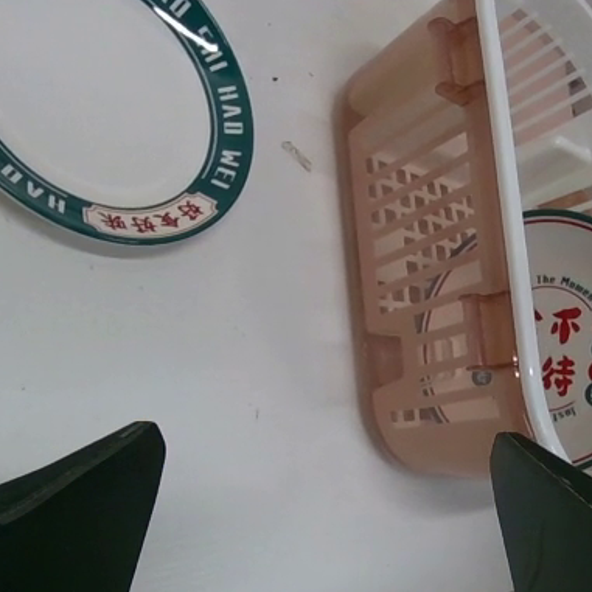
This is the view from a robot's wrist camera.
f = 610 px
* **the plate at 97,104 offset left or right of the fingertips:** 14.2 cm left
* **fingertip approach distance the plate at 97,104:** 26.0 cm
